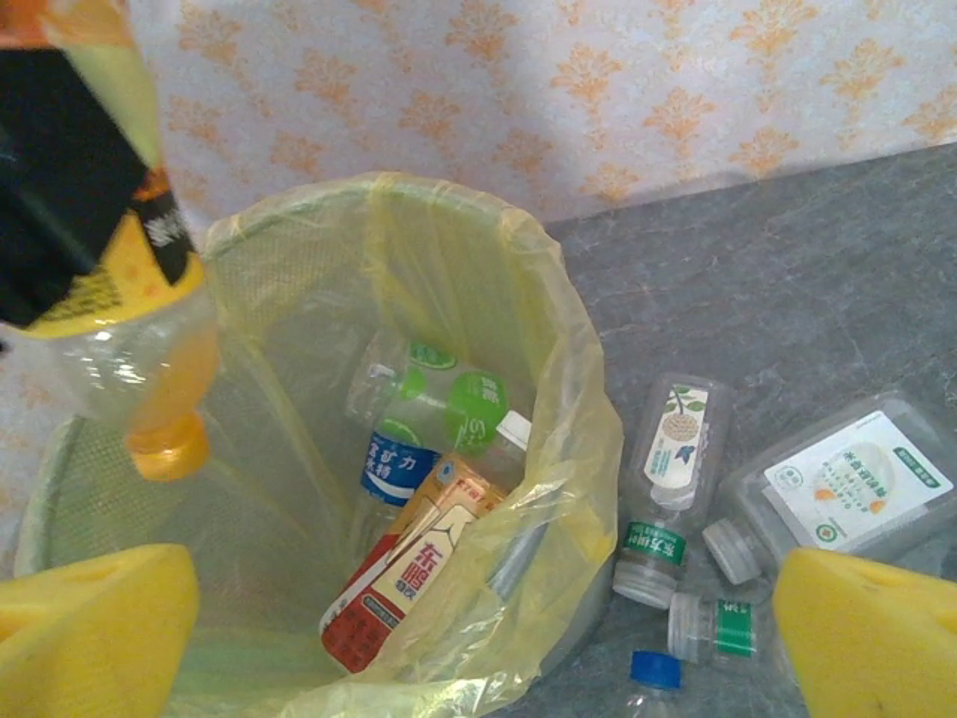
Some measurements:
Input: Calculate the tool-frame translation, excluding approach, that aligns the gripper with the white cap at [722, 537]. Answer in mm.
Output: right by 157 mm, then down by 205 mm
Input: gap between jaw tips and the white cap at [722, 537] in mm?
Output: roughly 342 mm
